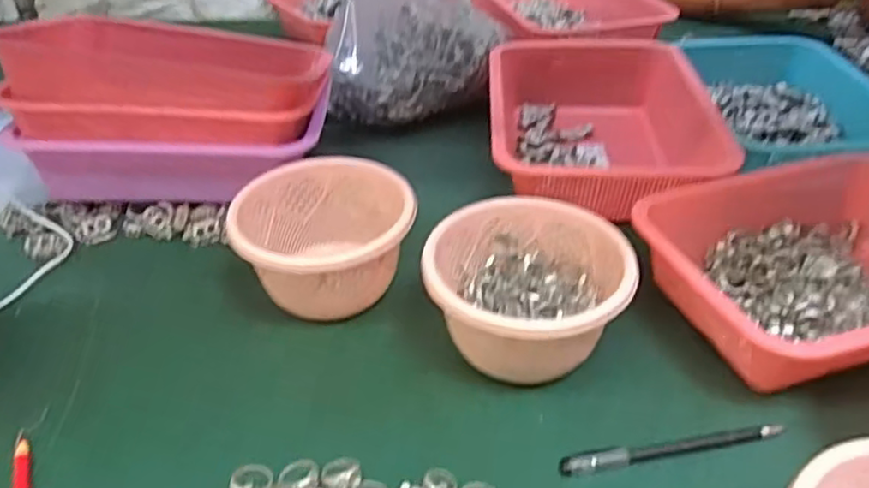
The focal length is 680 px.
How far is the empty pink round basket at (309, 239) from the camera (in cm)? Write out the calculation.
Edges: (225, 218), (415, 218)
Physical size across the line of sight ≈ 16.1 cm
Size in pixels = 415 - 225 = 190 px
Depth = focal length · physical size / size in pixels = 680 · 16.1 / 190 = 57.6 cm
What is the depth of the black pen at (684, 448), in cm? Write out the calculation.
Edges: (557, 466), (782, 432)
Physical size across the line of sight ≈ 15.0 cm
Size in pixels = √((782 - 557)² + (466 - 432)²) = 228 px
Depth = focal length · physical size / size in pixels = 680 · 15.0 / 228 = 44.7 cm
